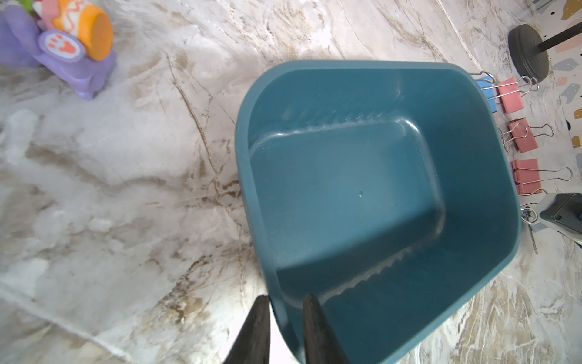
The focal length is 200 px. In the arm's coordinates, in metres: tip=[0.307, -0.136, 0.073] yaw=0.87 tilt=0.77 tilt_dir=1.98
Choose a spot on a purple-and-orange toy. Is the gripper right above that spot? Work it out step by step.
Purple-and-orange toy: at (62, 46)
Going straight down, the gripper lands at: (254, 277)
Offset right in the picture ≈ -0.108 m
Offset up in the picture ≈ 0.112 m
Picture right, in the arm's axes = (cos(yaw), sin(yaw)) = (cos(0.87), sin(0.87)) = (0.645, 0.764)
Picture up, in the arm's axes = (-sin(yaw), cos(yaw)) = (-0.764, 0.645)
Move = offset right × picture right + offset up × picture up = -0.108 × (0.645, 0.764) + 0.112 × (-0.764, 0.645) = (-0.155, -0.010) m
Goal = tip + move = (0.307, -0.136) + (-0.155, -0.010) = (0.152, -0.146) m
Distance to move = √((-0.155)² + (-0.010)²) = 0.155 m
Lined up (within 0.02 m)? 0.155 ≥ 0.02, so no
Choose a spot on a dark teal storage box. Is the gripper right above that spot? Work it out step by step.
Dark teal storage box: at (346, 189)
Going straight down, the gripper lands at: (254, 277)
Offset right in the picture ≈ 0.083 m
Offset up in the picture ≈ 0.067 m
Picture right, in the arm's axes = (cos(yaw), sin(yaw)) = (cos(0.87), sin(0.87)) = (0.645, 0.764)
Picture up, in the arm's axes = (-sin(yaw), cos(yaw)) = (-0.764, 0.645)
Move = offset right × picture right + offset up × picture up = 0.083 × (0.645, 0.764) + 0.067 × (-0.764, 0.645) = (0.002, 0.107) m
Goal = tip + move = (0.307, -0.136) + (0.002, 0.107) = (0.309, -0.029) m
Distance to move = √(0.002² + 0.107²) = 0.107 m
Lined up (within 0.02 m)? 0.107 ≥ 0.02, so no
